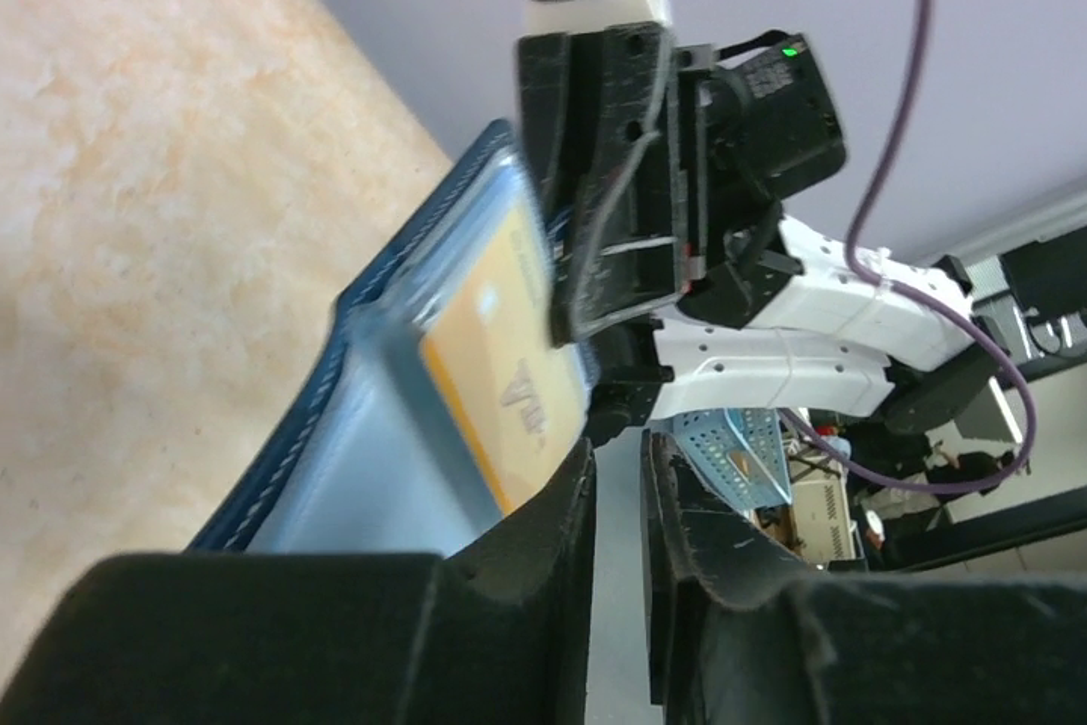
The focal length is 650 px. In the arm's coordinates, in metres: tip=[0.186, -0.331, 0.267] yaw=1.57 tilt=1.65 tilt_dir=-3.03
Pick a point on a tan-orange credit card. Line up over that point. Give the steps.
Tan-orange credit card: pixel (506, 378)
Where the gripper would land: (80, 699)
Gap right in the picture ~ -0.019 m, ignoring height (the point only appears right of the landing spot because of the viewpoint)
Gap up in the picture ~ 0.021 m
Picture right, in the arm's axes = (cos(yaw), sin(yaw)) = (cos(1.57), sin(1.57)) = (0.001, 1.000)
Picture up, in the arm's axes = (-sin(yaw), cos(yaw)) = (-1.000, 0.001)
Move = gap right * picture right + gap up * picture up = -0.019 * (0.001, 1.000) + 0.021 * (-1.000, 0.001) = (-0.021, -0.019) m
Target = tip + move = (0.186, -0.331) + (-0.021, -0.019) = (0.165, -0.350) m
Length of the move = sqrt((-0.021)**2 + (-0.019)**2) = 0.028 m
Already lined up (within 0.02 m)? 0.028 >= 0.02, so no
